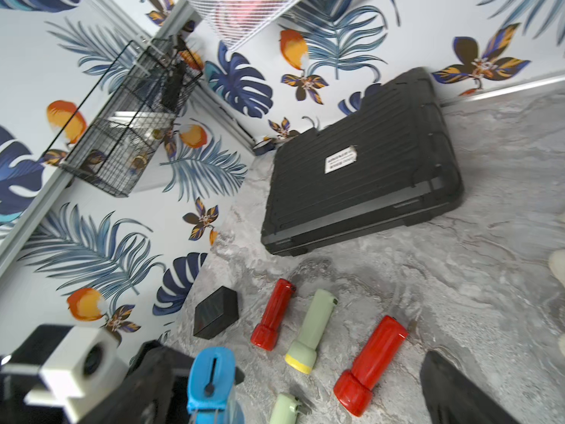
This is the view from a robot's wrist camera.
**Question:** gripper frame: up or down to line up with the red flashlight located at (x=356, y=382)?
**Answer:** It's down.

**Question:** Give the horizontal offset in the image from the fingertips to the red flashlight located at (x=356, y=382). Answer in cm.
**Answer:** 7.4 centimetres to the right, approximately.

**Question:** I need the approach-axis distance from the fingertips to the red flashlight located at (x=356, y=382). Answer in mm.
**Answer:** Close to 148 millimetres.

